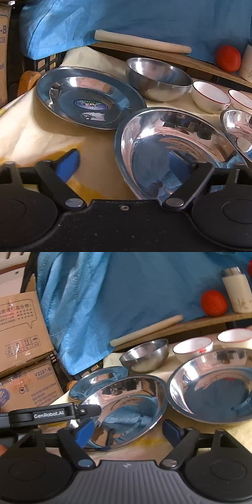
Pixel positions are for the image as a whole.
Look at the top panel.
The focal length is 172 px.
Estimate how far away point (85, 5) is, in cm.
27.8
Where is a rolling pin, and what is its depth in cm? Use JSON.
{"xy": [141, 41], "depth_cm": 34.2}
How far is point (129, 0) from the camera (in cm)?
31.6
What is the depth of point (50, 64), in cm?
30.8
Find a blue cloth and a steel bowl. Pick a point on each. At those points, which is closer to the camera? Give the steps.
Blue cloth: pixel (145, 0), depth ≈ 32.4 cm
Steel bowl: pixel (157, 82), depth ≈ 25.4 cm
Compare the depths: 25.4 < 32.4
Closer to the camera: steel bowl
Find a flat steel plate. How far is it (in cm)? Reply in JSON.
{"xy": [88, 100], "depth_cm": 25.0}
